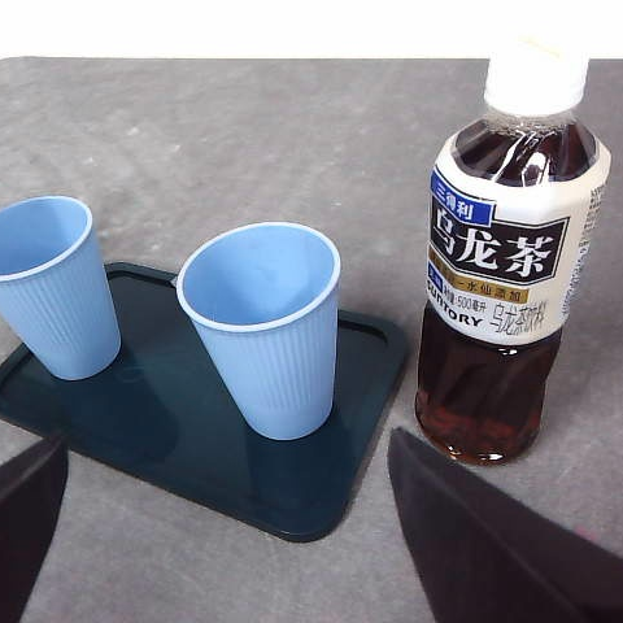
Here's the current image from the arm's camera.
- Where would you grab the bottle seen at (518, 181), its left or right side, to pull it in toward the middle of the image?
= left
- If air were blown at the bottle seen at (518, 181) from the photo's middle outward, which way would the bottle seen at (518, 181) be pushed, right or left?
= right
